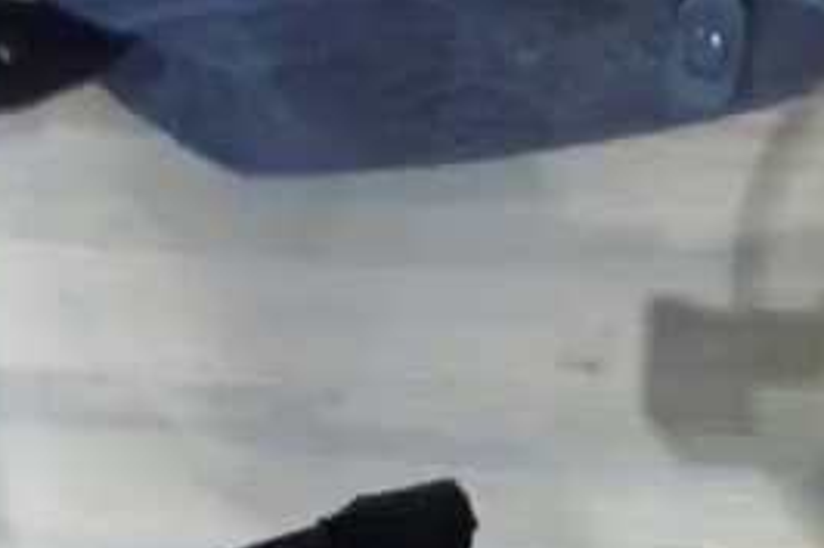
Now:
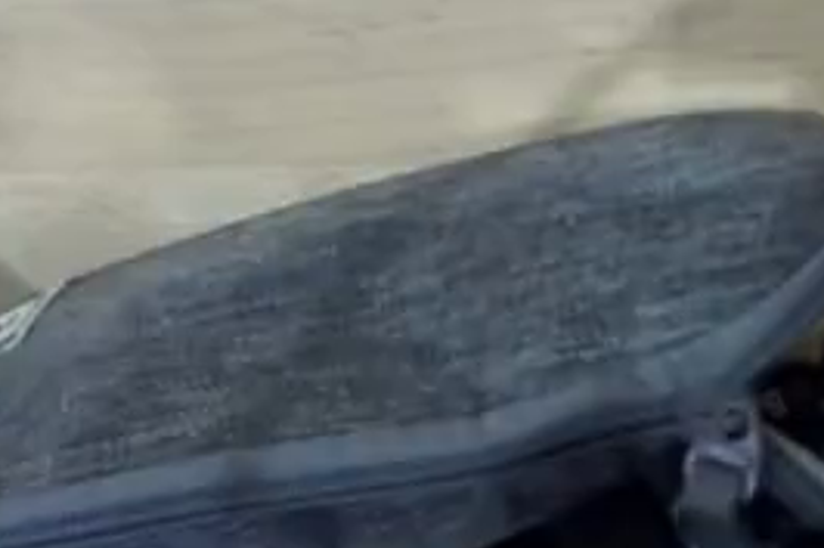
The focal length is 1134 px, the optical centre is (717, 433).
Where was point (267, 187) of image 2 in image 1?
out of view
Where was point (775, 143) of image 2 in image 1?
out of view
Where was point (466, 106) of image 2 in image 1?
out of view
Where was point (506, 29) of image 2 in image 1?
out of view
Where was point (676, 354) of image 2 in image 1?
out of view
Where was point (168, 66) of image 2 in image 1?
out of view
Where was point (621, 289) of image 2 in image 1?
out of view
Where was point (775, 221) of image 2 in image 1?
out of view
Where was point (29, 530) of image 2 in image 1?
out of view
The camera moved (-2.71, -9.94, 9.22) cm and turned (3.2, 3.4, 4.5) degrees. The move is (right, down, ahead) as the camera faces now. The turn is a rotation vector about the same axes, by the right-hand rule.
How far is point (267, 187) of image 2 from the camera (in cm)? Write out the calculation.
Match in image 1: out of view, so can't triangulate
Depth ~ 25.1 cm
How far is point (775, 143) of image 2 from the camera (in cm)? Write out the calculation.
Match in image 1: out of view, so can't triangulate
Depth ~ 20.2 cm
